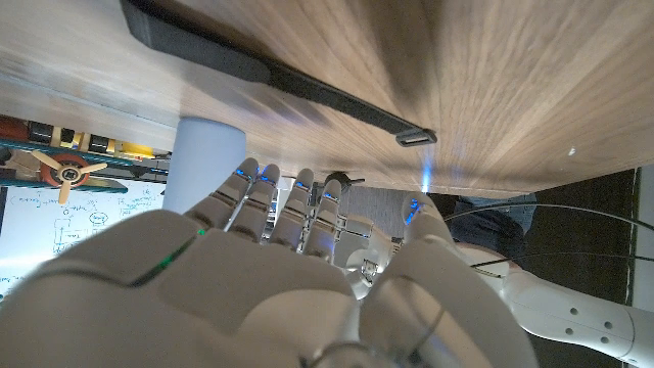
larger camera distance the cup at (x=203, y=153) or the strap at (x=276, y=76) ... The cup
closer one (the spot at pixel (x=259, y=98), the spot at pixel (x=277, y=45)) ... The spot at pixel (x=277, y=45)
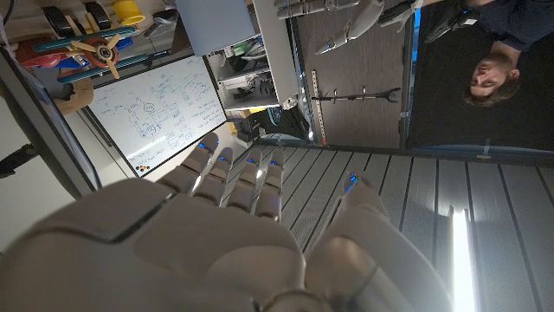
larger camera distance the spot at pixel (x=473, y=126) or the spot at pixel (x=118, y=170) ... The spot at pixel (x=118, y=170)
